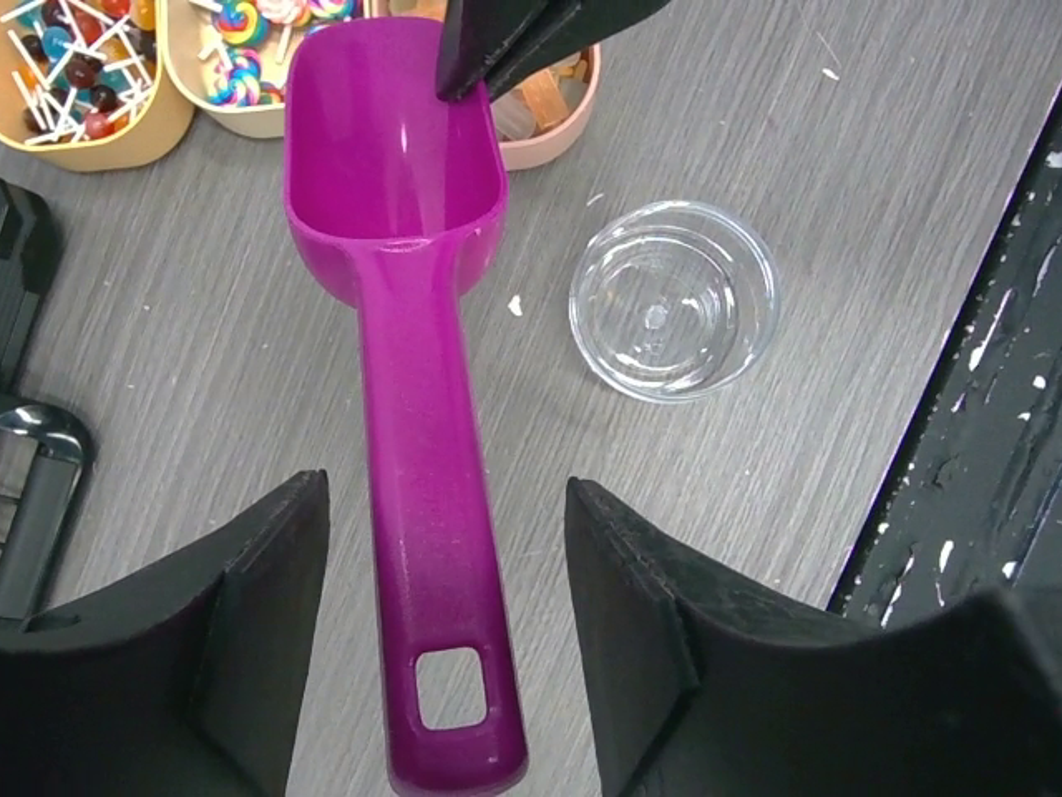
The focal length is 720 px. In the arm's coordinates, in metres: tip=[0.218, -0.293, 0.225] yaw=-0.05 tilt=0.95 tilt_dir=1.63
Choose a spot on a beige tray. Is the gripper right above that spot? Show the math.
Beige tray: pixel (150, 136)
Spot straight below the gripper: (443, 489)
Error right in the image ~ -0.176 m
Error up in the image ~ 0.164 m
Image right, in the arm's axes = (cos(yaw), sin(yaw)) = (cos(-0.05), sin(-0.05)) = (0.999, -0.050)
Image up, in the arm's axes = (-sin(yaw), cos(yaw)) = (0.050, 0.999)
Move = error right * image right + error up * image up = -0.176 * (0.999, -0.050) + 0.164 * (0.050, 0.999) = (-0.168, 0.173) m
Target = tip + move = (0.218, -0.293) + (-0.168, 0.173) = (0.050, -0.120) m
Distance to move = sqrt((-0.168)**2 + 0.173**2) = 0.241 m
Lined up (within 0.02 m)? 0.241 >= 0.02, so no
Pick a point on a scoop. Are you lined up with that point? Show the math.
Scoop: pixel (395, 173)
Spot straight below the gripper: (443, 489)
Error right in the image ~ -0.026 m
Error up in the image ~ 0.094 m
Image right, in the arm's axes = (cos(yaw), sin(yaw)) = (cos(-0.05), sin(-0.05)) = (0.999, -0.050)
Image up, in the arm's axes = (-sin(yaw), cos(yaw)) = (0.050, 0.999)
Move = error right * image right + error up * image up = -0.026 * (0.999, -0.050) + 0.094 * (0.050, 0.999) = (-0.021, 0.095) m
Target = tip + move = (0.218, -0.293) + (-0.021, 0.095) = (0.197, -0.198) m
Distance to move = sqrt((-0.021)**2 + 0.095**2) = 0.097 m
Lined up (within 0.02 m)? 0.097 >= 0.02, so no
